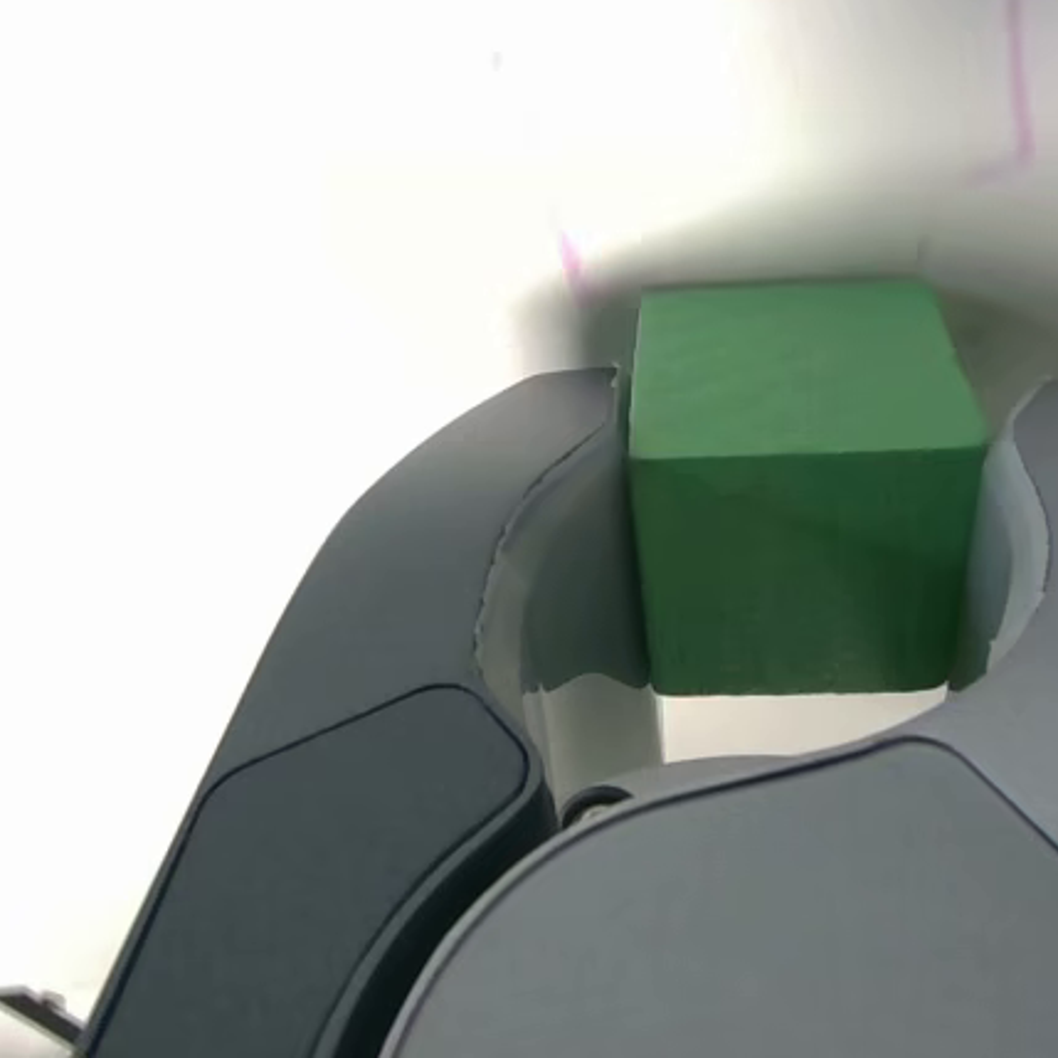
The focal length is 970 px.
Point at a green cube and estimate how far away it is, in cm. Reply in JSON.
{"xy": [807, 430], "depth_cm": 10.3}
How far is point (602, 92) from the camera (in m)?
0.12
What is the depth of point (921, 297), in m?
0.13
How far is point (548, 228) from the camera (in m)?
0.14
